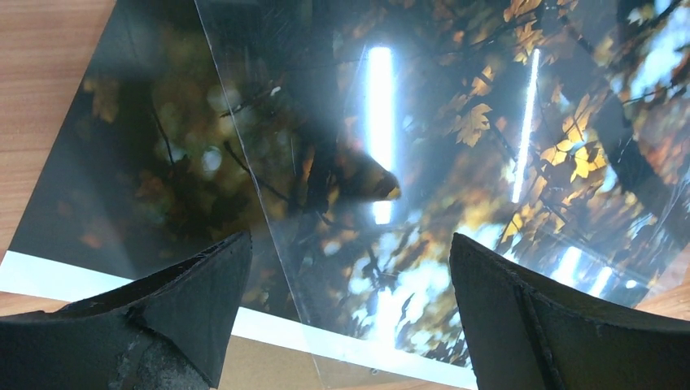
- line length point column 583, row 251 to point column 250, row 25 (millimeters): 240
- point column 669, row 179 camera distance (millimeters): 231
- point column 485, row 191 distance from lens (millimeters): 186
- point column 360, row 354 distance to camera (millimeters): 205
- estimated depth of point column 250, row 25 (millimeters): 122
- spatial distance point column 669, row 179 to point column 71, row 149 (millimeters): 326
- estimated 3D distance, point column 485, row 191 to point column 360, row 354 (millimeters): 117
